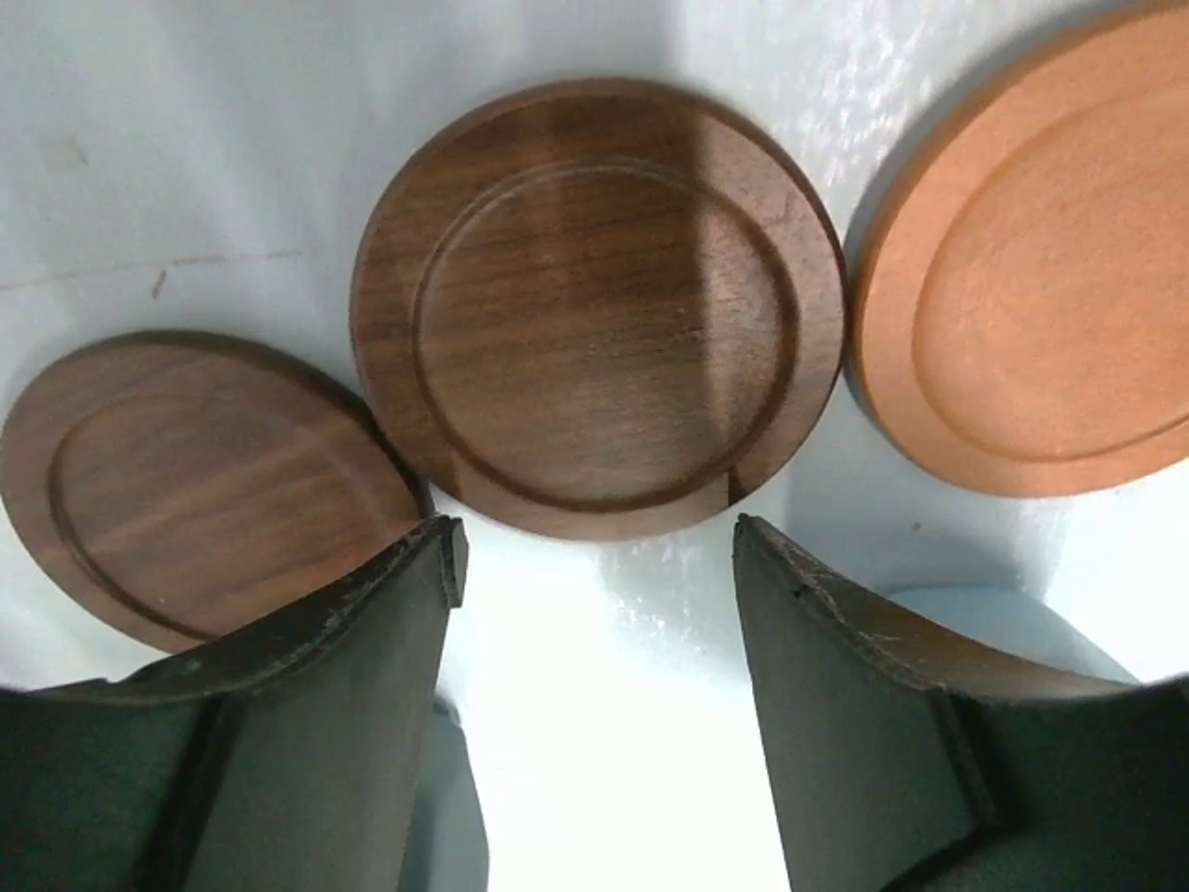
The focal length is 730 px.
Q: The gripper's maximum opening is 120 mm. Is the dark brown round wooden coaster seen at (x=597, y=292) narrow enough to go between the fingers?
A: Yes.
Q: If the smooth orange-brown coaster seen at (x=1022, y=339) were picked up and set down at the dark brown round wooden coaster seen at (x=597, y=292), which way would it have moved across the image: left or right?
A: left
